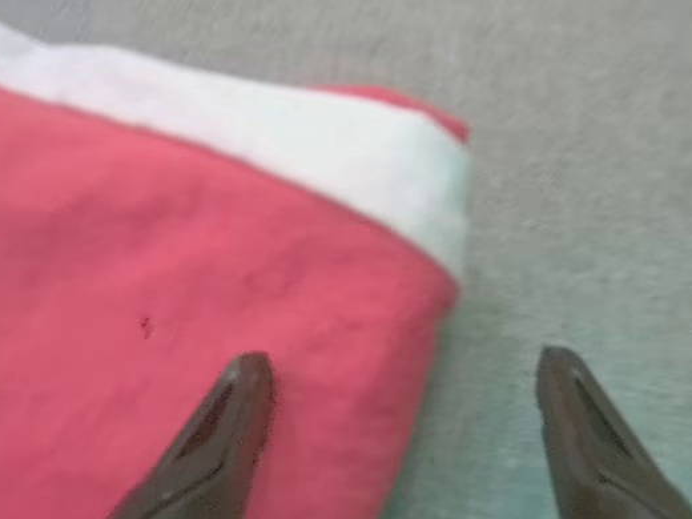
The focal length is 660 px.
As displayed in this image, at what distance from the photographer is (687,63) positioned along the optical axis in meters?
0.18

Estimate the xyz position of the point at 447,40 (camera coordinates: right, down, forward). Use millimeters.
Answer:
(30, -63, 193)

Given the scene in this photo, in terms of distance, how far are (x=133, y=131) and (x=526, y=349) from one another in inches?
3.54

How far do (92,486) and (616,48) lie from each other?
0.560ft

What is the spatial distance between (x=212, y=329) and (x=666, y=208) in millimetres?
109

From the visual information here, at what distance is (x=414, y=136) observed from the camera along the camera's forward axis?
0.394 ft

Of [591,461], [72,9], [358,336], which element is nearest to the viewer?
[591,461]

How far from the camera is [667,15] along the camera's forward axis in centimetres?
19.1

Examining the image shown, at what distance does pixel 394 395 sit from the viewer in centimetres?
10.8

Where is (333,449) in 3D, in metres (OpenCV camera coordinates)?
(-0.002, 0.031, 0.104)

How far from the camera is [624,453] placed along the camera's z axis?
8.3cm

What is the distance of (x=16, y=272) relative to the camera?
0.393ft

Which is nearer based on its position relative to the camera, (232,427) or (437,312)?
(232,427)

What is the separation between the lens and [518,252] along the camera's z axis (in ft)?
0.49

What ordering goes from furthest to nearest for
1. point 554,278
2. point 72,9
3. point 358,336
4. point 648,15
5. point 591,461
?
point 72,9
point 648,15
point 554,278
point 358,336
point 591,461

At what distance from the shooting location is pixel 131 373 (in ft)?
0.36

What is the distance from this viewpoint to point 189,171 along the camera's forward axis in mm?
121

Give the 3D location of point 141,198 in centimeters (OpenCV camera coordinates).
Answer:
(-3.6, -1.1, 12.1)

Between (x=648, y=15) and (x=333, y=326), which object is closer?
(x=333, y=326)

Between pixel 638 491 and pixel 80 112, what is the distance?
12.0 cm

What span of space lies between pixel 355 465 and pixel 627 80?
132 mm

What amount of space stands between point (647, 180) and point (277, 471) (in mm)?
114

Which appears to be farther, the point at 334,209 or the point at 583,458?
the point at 334,209
